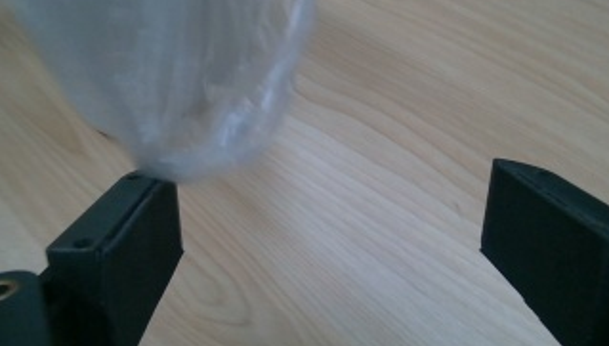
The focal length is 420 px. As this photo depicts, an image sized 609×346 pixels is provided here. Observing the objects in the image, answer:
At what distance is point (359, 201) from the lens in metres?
0.198

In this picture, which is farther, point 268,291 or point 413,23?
point 413,23

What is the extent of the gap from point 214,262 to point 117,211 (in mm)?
109

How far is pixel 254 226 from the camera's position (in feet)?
0.613

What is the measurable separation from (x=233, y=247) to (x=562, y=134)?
0.189 meters

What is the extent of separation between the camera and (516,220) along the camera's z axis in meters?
0.082

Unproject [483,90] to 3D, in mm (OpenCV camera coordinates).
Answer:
(107, -49, 248)

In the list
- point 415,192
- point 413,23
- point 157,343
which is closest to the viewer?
point 157,343

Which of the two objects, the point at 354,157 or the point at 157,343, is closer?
the point at 157,343

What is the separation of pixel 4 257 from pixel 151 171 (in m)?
0.129

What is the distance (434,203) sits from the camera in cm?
20.0

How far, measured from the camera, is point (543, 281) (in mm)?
76

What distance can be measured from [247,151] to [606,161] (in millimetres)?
189

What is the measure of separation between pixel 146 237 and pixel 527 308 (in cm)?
16.2

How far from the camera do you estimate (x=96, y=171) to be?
0.649 ft

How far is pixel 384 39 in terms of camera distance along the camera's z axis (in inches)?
10.63

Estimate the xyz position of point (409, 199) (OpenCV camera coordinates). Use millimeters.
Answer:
(50, 13, 201)

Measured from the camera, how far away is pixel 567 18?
0.298 meters

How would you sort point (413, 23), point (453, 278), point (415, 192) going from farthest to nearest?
point (413, 23), point (415, 192), point (453, 278)

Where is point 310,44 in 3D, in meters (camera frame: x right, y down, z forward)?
(0.004, -0.082, 0.262)

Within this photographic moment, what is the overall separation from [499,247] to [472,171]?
5.27 inches

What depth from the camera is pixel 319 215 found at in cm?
19.3
